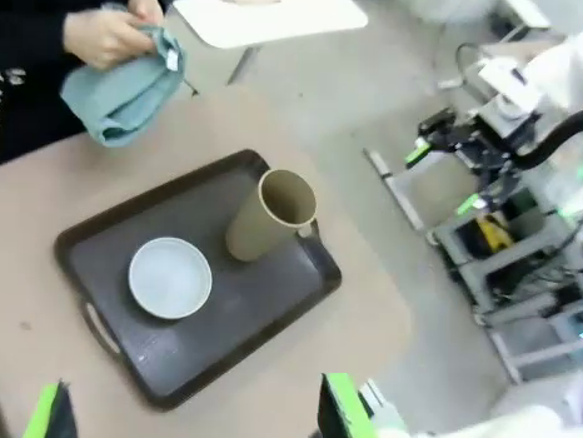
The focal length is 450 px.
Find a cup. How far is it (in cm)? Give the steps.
Location: (289, 205)
Edges: (246, 201), (293, 235)
Size in pixels = √((293 − 246)² + (235 − 201)²) = 58 px
True size ≈ 7.8 cm
Distance = focal length × true size ÷ size in pixels = 450 × 7.8 ÷ 58 = 60.5 cm
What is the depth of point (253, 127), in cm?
82.8
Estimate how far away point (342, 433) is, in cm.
11.1
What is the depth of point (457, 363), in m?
1.97
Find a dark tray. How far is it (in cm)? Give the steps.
Location: (172, 358)
Edges: (143, 195), (252, 351)
Size in pixels = √((252 − 143)² + (351 − 195)²) = 190 px
True size ≈ 28.5 cm
Distance = focal length × true size ÷ size in pixels = 450 × 28.5 ÷ 190 = 67.5 cm
